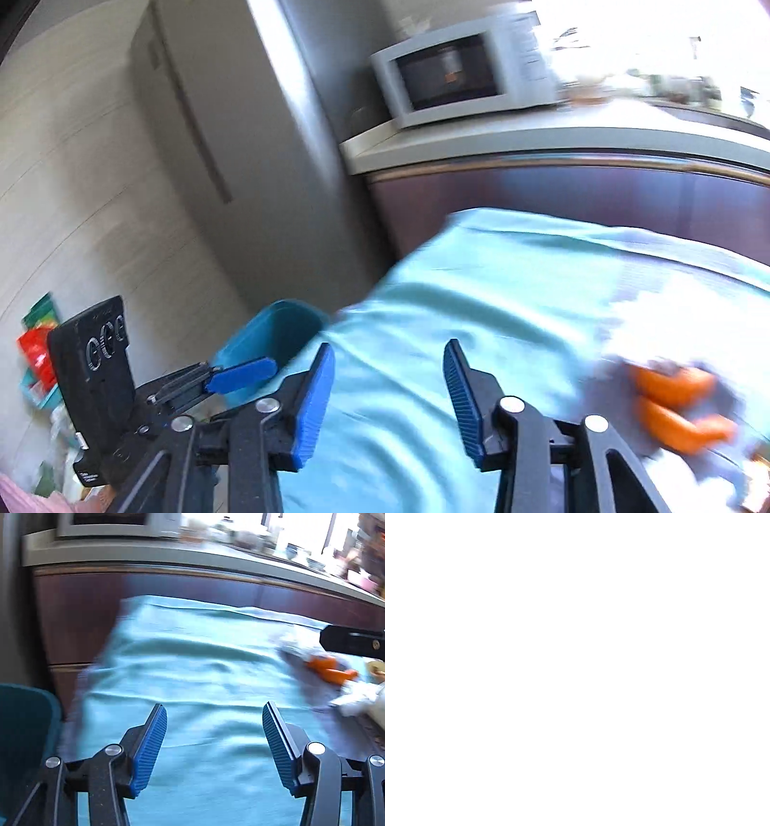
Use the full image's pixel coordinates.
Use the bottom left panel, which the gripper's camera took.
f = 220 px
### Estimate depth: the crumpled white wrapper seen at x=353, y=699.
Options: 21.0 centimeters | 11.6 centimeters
21.0 centimeters

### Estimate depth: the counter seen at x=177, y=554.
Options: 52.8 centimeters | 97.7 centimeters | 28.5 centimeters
52.8 centimeters

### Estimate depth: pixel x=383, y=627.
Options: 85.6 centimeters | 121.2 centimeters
121.2 centimeters

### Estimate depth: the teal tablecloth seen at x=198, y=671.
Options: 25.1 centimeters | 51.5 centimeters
25.1 centimeters

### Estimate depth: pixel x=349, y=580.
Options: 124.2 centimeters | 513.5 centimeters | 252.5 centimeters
124.2 centimeters

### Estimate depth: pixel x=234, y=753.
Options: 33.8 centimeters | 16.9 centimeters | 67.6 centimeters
16.9 centimeters

